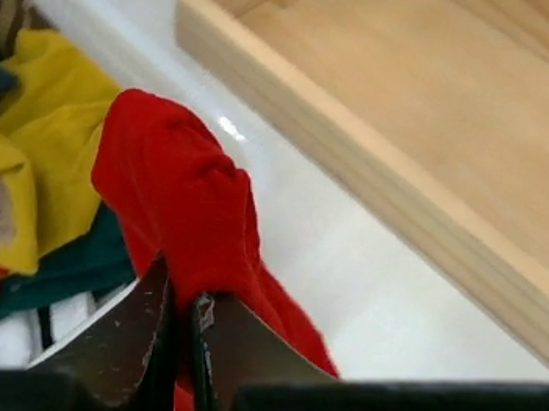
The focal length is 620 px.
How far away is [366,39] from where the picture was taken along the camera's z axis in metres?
0.508

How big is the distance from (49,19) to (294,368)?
36.1 centimetres

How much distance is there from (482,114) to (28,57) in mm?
332

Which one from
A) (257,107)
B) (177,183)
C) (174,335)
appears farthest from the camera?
(257,107)

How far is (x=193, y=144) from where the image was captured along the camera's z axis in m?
0.134

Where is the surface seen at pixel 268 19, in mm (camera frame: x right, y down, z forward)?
(-6, -155, 505)

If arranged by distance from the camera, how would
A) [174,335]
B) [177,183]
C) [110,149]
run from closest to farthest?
[174,335] < [177,183] < [110,149]

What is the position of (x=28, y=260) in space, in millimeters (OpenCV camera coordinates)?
(-120, 27, 288)

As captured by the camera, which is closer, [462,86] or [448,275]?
[448,275]

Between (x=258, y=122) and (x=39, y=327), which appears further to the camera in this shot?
(x=258, y=122)

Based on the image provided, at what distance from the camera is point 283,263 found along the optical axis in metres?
0.397

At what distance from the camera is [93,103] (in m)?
0.339

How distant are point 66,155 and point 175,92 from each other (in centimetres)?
7.0

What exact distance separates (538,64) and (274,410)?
54.4 cm

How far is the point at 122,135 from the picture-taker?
0.463 feet

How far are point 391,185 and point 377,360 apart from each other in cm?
10.6

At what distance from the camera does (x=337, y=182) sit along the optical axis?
43.3cm

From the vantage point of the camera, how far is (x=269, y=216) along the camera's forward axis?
413 mm

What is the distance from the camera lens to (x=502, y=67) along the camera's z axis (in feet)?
1.676

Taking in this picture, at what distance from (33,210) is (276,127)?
20.7cm

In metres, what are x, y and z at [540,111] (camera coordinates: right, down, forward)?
(0.201, -0.073, 0.491)

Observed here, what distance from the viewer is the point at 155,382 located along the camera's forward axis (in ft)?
0.240

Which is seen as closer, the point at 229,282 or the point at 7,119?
the point at 229,282
